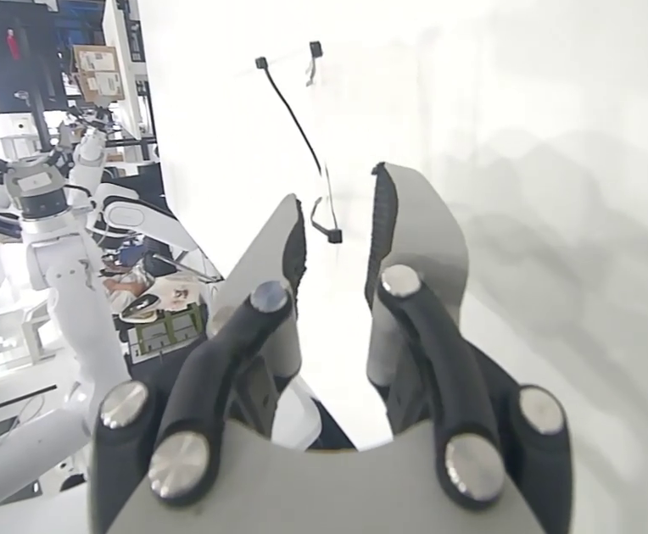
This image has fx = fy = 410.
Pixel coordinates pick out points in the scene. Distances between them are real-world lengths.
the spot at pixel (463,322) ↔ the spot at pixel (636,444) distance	2 inches
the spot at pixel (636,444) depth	4 inches
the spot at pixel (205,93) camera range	16 inches
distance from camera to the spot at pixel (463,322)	6 inches
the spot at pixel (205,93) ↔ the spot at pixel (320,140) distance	10 inches
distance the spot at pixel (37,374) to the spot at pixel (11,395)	15 inches
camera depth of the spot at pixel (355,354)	9 inches
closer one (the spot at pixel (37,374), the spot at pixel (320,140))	The spot at pixel (320,140)
